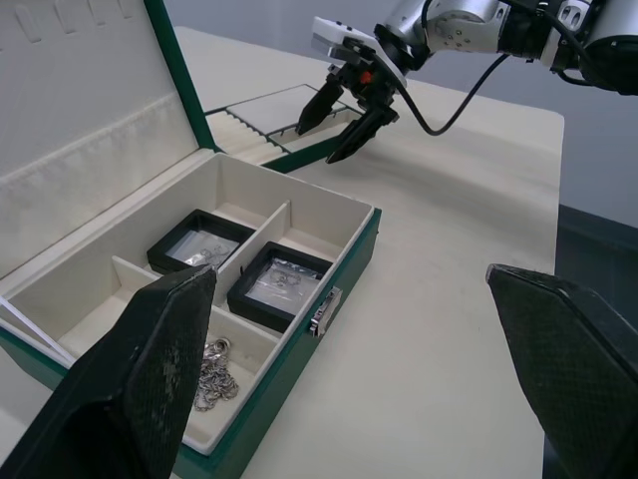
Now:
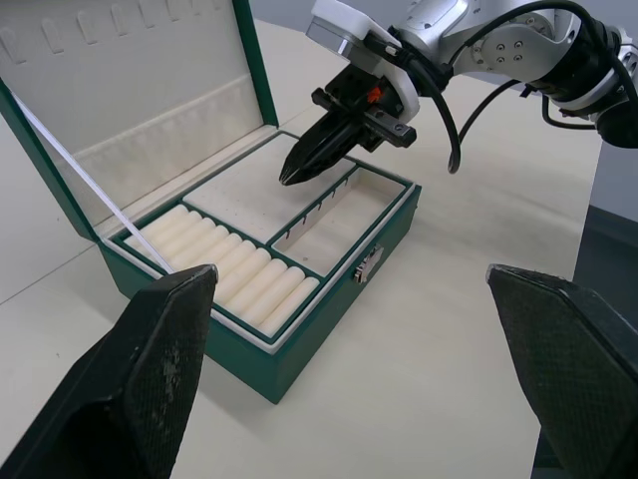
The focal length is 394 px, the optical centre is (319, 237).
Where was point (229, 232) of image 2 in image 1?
hidden
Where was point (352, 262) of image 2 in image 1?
[306, 313]
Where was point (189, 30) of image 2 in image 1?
[94, 44]
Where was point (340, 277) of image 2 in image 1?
[292, 334]
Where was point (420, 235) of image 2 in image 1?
[383, 263]
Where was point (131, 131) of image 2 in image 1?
[21, 170]
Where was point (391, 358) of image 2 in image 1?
[360, 422]
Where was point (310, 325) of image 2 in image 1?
[257, 404]
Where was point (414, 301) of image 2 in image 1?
[382, 345]
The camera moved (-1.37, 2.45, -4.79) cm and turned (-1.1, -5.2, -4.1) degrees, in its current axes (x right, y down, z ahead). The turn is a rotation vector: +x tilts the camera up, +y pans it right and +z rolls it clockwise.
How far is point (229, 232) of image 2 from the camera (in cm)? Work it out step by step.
Match in image 1: hidden, so can't triangulate
Depth ≈ 31.3 cm
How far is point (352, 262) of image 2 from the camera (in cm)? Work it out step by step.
Match in image 1: (306, 313)
Lens distortion: small
Corrected for the turn = (306, 313) rotated by (1.1, 5.2, 4.1) degrees = (337, 305)
Shift in y = 305 - 262 = 43 px
Pixels from centre = 305 - 237 = 68 px
Depth = (focal length * move down - pixels from centre * move ahead) / shift = (394 * 2.45 - 68 * (-4.79)) / 43 = (965.3 - (-325.72)) / 43 = 1291.02 / 43 = 30.0 cm
